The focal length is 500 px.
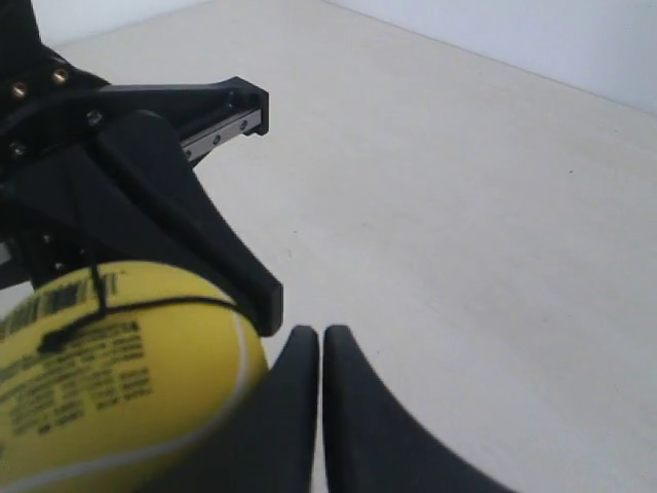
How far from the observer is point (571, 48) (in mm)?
540

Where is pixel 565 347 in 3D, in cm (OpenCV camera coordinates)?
(14.4, 7.4, 31.0)

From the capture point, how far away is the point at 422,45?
0.68 metres

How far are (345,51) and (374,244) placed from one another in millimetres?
381

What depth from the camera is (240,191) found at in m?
0.45

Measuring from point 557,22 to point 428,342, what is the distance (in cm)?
40.4

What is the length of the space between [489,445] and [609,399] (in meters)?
0.08

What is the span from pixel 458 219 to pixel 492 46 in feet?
1.02

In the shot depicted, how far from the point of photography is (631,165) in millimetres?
446

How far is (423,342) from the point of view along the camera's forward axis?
31.9 cm

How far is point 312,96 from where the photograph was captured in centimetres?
58.6

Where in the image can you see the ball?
(114, 381)

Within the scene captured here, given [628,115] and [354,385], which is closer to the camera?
[354,385]

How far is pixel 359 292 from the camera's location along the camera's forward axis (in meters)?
0.35

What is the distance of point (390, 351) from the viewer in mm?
315

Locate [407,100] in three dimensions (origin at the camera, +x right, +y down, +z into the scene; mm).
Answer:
(89, -141, 566)

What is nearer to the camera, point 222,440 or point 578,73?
point 222,440

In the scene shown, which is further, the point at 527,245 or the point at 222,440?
the point at 527,245
